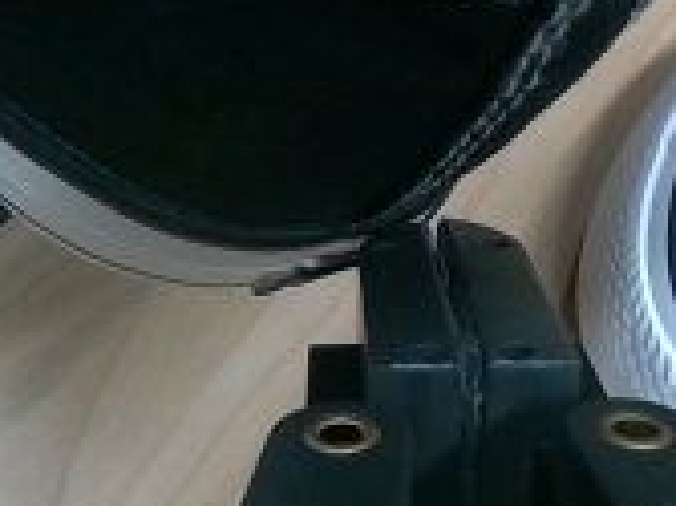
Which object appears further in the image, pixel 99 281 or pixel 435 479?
pixel 99 281

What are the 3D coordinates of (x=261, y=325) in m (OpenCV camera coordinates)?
(-0.019, 0.018, 0.218)

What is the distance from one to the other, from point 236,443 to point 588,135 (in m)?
0.12

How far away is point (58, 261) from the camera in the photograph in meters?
0.22

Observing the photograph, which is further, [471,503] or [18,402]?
[18,402]

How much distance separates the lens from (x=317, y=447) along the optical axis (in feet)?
0.25

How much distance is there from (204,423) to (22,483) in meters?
0.04

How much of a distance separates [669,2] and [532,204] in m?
0.07

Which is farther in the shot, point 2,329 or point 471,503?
point 2,329

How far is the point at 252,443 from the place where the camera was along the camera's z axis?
0.21 metres

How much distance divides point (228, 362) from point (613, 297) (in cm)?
9.2

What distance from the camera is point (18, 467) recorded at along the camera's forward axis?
206mm

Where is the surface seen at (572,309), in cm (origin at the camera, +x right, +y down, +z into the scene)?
(6.1, 1.5, 22.4)

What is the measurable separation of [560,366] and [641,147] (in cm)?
14.0

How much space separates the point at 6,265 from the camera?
21.8 centimetres

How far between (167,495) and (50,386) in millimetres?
38

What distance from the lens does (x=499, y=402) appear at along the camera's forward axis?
0.280 ft

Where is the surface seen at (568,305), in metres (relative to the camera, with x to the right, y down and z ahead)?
(0.060, 0.014, 0.224)

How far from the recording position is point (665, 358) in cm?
18.4

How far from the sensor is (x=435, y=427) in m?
0.09

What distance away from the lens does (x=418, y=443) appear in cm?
8.6
